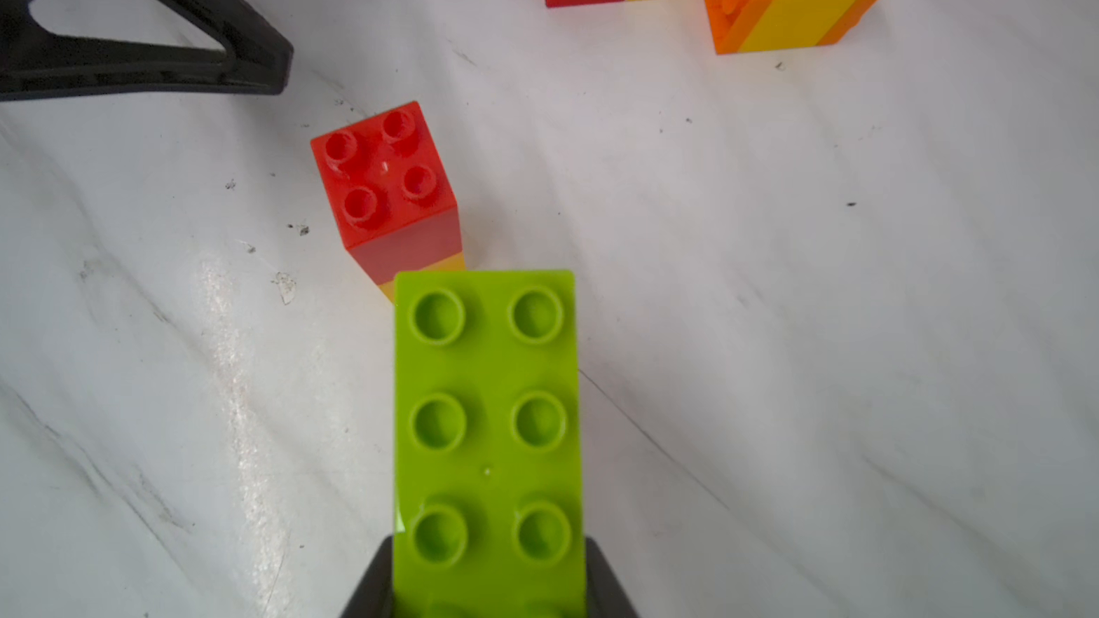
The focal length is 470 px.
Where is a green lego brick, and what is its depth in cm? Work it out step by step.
Pixel: (490, 540)
Edges: (395, 481), (581, 480)
Size in the image = sqrt((581 - 395)^2 + (481 - 480)^2) = 186 px
Physical size: about 3.0 cm
Distance from the camera = focal length * physical size / size in the image = 470 * 3.0 / 186 = 7.6 cm
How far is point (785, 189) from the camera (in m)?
0.208
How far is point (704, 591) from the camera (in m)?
0.175
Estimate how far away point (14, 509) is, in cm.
18.2
